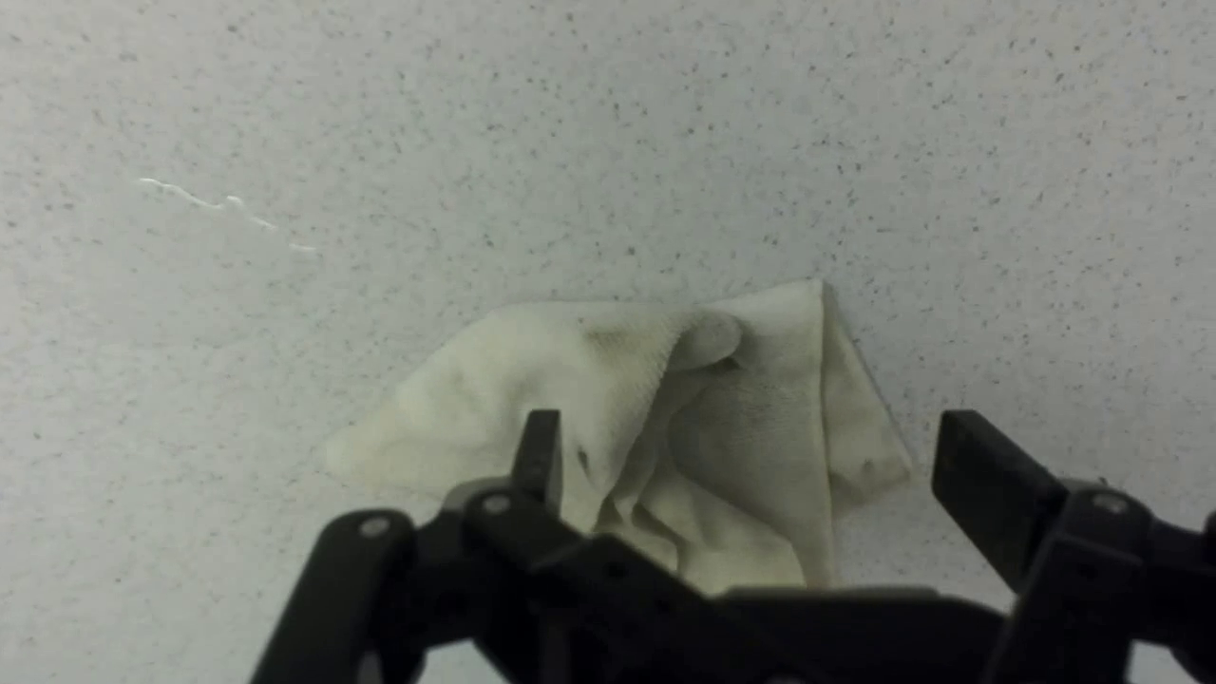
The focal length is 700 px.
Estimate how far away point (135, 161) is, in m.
0.228
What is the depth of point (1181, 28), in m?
0.220
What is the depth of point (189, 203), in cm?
23.4
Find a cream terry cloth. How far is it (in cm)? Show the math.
Position in the image: (715, 400)
Opposite edges: (338, 473), (894, 427)
Span in pixels = √((894 - 338)² + (473 - 427)²) = 558 px
Physical span ≈ 21.1 cm
Depth = focal length × physical span / span in pixels = 700 × 21.1 / 558 = 26.5 cm
